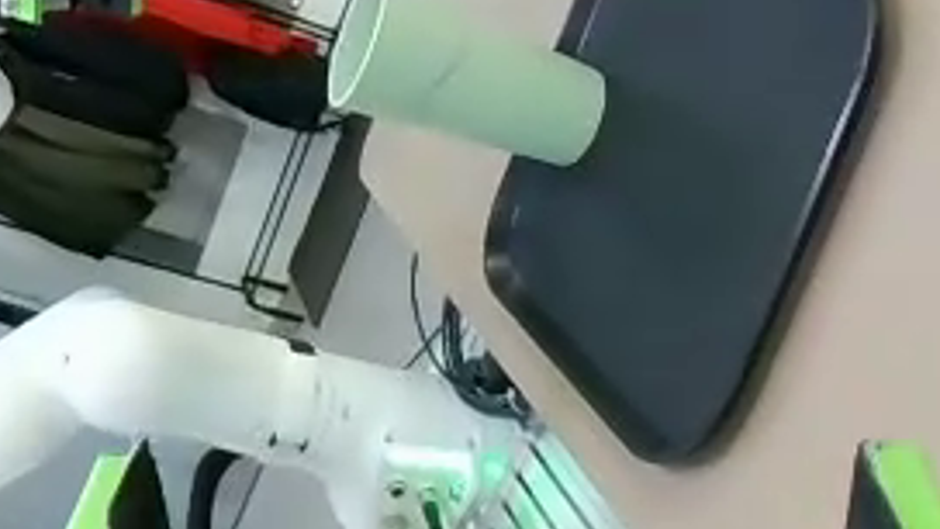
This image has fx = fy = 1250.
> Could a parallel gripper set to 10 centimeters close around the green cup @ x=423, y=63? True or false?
True.
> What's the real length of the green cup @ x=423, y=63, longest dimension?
17 centimeters.
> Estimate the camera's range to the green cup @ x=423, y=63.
72 centimeters.
